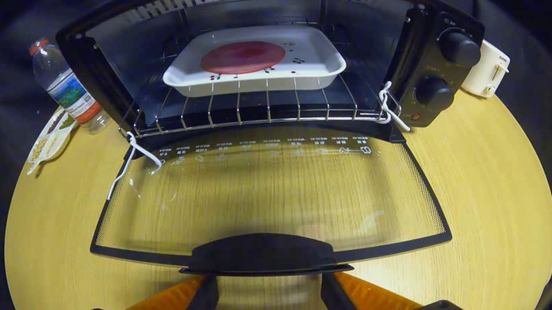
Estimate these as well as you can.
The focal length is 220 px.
What's the distance to the surface at x=145, y=285 from the camera position? (Unit: inches)
Answer:
It's about 5 in away.
Need to know if the surface at x=147, y=268 is further from the camera than the surface at x=364, y=142. Reply YES or NO.
Answer:
NO
Find the depth of the surface at x=244, y=281. (Unit: inches)
Answer:
6 in, roughly.
Guess how far the surface at x=314, y=289 is from the lens. (Unit: inches)
Answer:
The depth is 5 in.
How far off is the surface at x=308, y=283 from whoever took this picture? (Unit: inches)
Answer:
Its depth is about 5 in.
Give the depth of the surface at x=366, y=259 relative to the camera. (Unit: inches)
Answer:
Estimated at 5 in.
